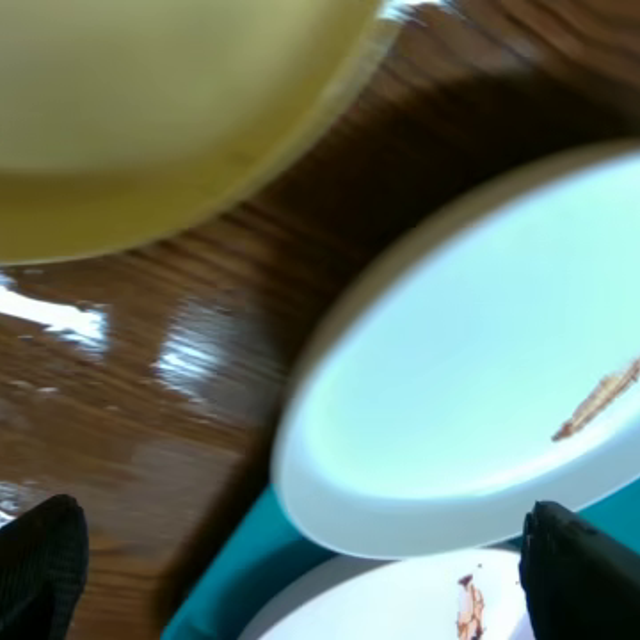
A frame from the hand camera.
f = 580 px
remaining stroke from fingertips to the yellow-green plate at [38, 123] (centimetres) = 8.3
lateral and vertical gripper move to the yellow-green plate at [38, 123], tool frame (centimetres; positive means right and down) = [-6.7, -5.3]
